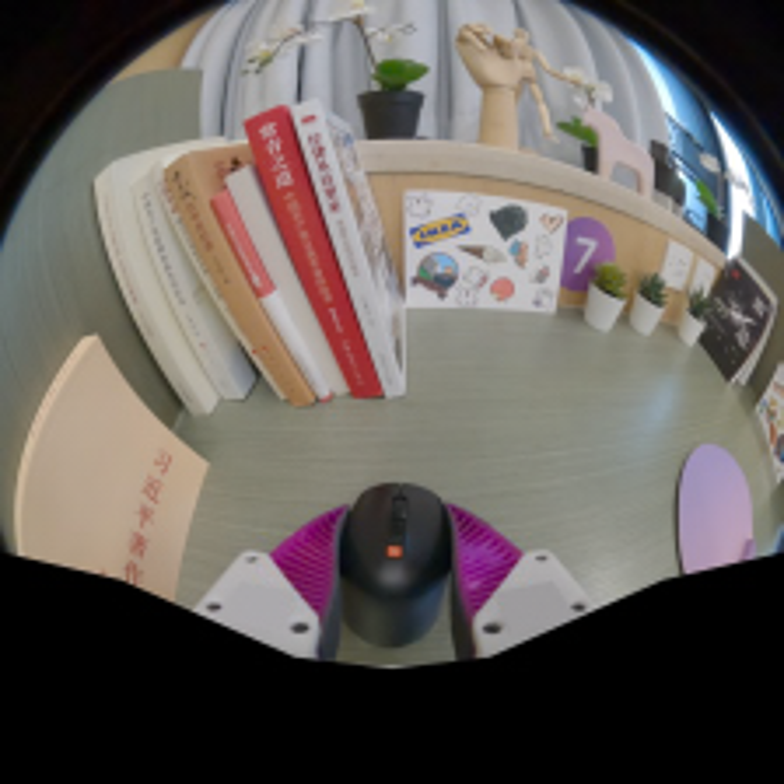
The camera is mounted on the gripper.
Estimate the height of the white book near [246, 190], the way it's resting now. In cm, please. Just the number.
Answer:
19.8
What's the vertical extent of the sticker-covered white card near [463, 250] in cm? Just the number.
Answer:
13.8
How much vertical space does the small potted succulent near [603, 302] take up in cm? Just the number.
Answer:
8.7
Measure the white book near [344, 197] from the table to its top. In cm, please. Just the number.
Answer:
21.6
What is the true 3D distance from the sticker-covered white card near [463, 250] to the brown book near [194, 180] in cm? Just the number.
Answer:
30.0
